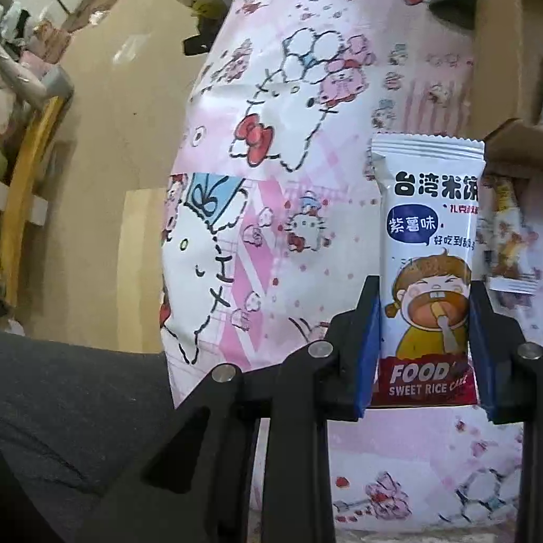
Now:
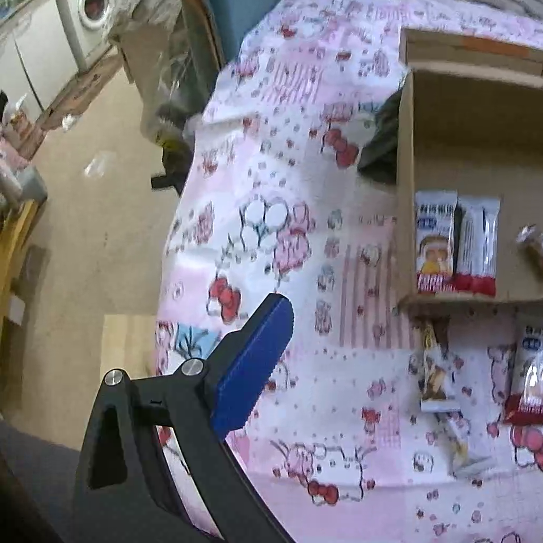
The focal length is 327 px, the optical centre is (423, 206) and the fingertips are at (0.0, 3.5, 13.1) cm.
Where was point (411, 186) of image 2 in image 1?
[513, 9]
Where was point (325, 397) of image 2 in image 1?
[366, 263]
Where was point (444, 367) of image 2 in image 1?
[522, 236]
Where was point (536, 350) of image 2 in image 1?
out of view
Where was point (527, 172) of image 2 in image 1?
out of view
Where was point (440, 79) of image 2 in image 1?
out of view
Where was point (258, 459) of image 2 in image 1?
[272, 342]
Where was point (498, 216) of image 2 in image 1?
out of view
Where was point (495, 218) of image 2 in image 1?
out of view
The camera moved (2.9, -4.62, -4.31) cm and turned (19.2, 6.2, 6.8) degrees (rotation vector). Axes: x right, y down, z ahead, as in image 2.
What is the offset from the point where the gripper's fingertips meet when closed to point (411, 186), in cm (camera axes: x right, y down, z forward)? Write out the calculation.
Match in image 1: (513, 9)
Lens distortion: too large to triangulate
Estimated depth ≈ 21.2 cm
Right of the camera = (x - centre x) * depth / focal length = (411 - 423) * 21.2 / 327 = -0.8 cm
Down from the camera = (y - centre y) * depth / focal length = (186 - 206) * 21.2 / 327 = -1.3 cm
From the fingertips = (right, down, depth) - fingertips = (-0.8, -1.3, 21.2) - (0.0, 3.5, 13.1) = (-0.8, -4.8, 8.1) cm
Between the fingers? no
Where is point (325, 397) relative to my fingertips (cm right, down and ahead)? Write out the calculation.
Match in image 1: (366, 263)
Lens distortion: too large to triangulate
Estimated depth ≈ 21.3 cm
Right of the camera ≈ -7.6 cm
Down from the camera ≈ 14.8 cm
From the fingertips = (right, down, depth) - fingertips = (-7.6, 14.8, 21.3) - (0.0, 3.5, 13.1) = (-7.6, 11.3, 8.2) cm
Between the fingers? no
